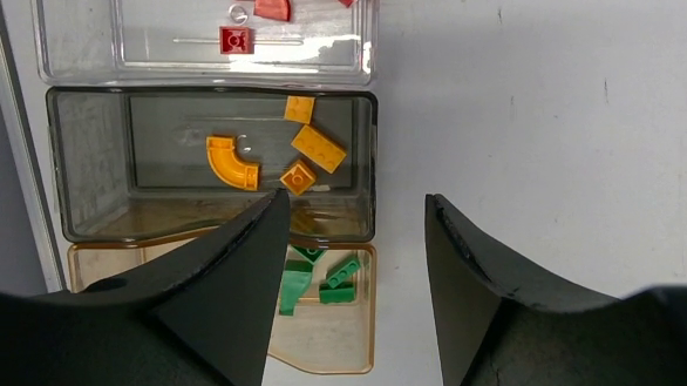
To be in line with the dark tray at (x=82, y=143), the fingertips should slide 15.1 centimetres to the left.
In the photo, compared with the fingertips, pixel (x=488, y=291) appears lower.
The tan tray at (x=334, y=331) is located 17.7 centimetres from the end effector's fingertips.
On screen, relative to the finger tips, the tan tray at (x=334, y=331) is lower.
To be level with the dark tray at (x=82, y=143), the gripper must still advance 7.3 centimetres.
